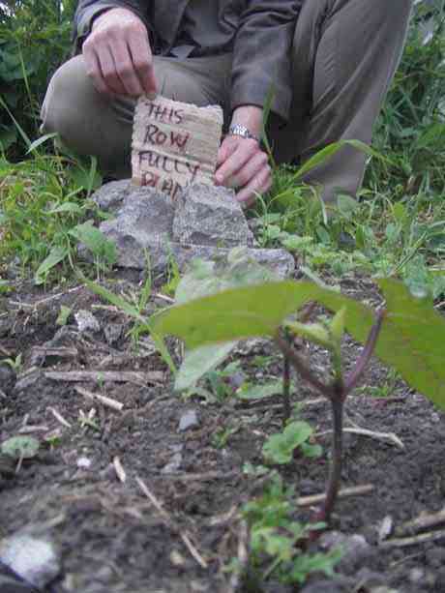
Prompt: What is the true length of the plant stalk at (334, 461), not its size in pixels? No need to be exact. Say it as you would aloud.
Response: seven centimetres

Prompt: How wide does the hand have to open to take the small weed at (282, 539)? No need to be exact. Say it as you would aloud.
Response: four centimetres

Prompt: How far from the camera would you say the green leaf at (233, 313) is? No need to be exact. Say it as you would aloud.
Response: forty-nine centimetres

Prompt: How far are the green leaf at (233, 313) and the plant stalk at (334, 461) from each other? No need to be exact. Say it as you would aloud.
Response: nine centimetres

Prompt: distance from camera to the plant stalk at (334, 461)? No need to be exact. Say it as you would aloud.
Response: fifty-three centimetres

